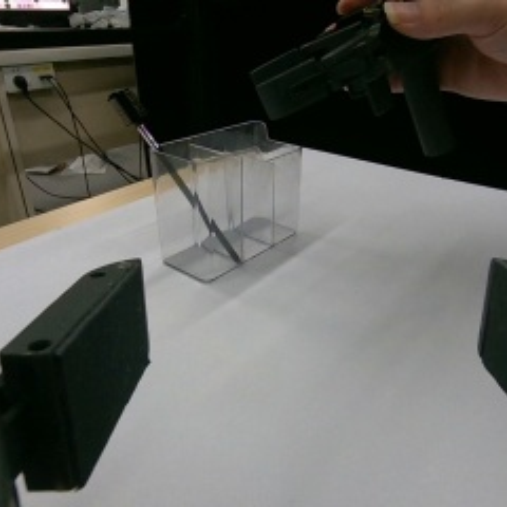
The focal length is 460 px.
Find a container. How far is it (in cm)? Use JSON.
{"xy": [227, 201], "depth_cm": 35.8}
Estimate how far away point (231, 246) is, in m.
0.381
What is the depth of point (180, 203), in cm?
35.1
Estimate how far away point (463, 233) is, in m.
0.470
